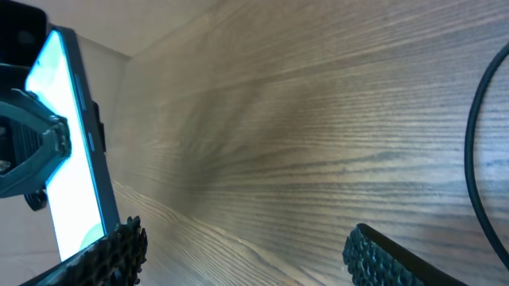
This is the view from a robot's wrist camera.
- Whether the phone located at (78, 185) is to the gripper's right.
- No.
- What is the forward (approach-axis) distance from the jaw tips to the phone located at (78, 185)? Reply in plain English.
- The phone located at (78, 185) lies ahead of the gripper tips, along the gripper axis, by 0.045 metres.
